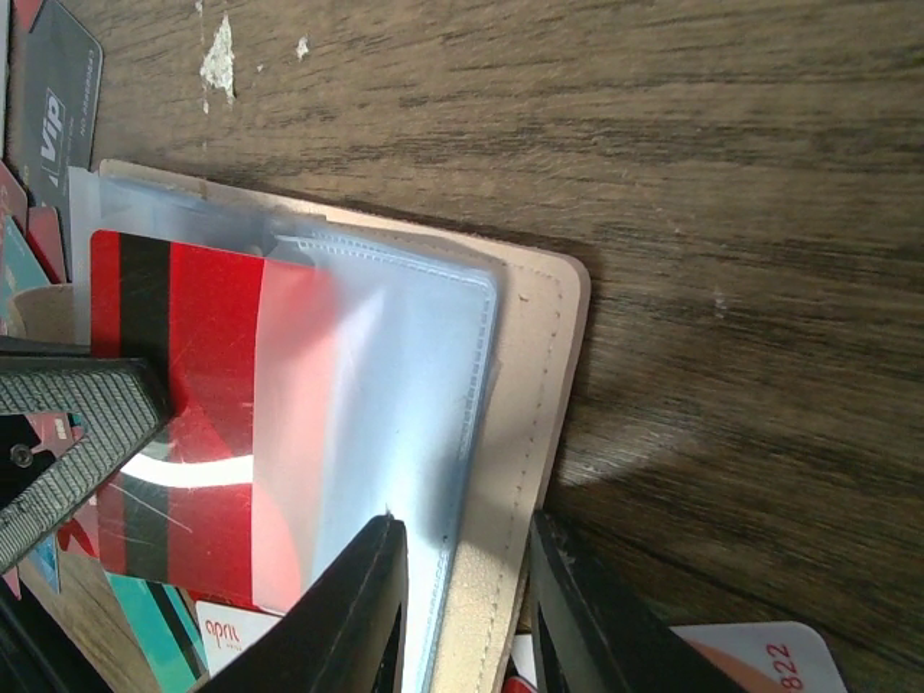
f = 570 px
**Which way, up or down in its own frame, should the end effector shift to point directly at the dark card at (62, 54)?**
Up.

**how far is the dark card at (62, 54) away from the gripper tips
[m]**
0.201 metres.

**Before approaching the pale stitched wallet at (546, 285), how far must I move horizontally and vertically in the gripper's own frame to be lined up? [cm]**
1.2 centimetres to the right, 4.4 centimetres up.

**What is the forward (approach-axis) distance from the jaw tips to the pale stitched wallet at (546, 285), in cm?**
1.0 centimetres.

